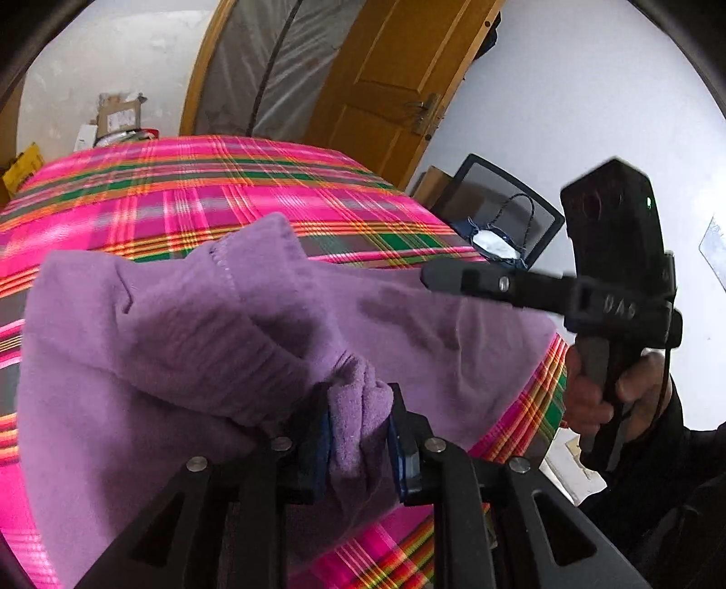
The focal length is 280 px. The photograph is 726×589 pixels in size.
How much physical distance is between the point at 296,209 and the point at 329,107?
56.95 inches

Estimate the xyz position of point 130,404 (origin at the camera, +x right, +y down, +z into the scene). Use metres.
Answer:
(-0.115, 0.044, 0.099)

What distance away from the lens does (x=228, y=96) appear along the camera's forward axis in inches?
41.08

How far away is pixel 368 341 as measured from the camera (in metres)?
0.190

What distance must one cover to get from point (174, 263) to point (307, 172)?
0.347 meters

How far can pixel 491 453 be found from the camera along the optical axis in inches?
6.60

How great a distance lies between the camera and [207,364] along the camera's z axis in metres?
0.110

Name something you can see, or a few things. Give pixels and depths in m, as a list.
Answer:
- purple fleece garment [191, 345]: 0.108 m
- wooden door [390, 86]: 0.874 m
- pink plaid bedspread [191, 200]: 0.249 m

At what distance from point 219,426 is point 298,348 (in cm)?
5.7

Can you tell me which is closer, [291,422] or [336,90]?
[291,422]

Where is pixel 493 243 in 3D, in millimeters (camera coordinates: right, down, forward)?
(424, -237, 790)

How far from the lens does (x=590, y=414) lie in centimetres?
13.0

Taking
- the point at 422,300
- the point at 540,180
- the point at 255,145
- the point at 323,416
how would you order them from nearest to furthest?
the point at 323,416 → the point at 422,300 → the point at 255,145 → the point at 540,180

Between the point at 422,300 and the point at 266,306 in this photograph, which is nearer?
the point at 266,306

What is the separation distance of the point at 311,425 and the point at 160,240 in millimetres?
215

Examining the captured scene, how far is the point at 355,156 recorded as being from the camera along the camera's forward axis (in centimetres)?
114.2

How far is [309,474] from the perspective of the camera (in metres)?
0.068

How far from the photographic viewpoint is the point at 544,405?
228mm
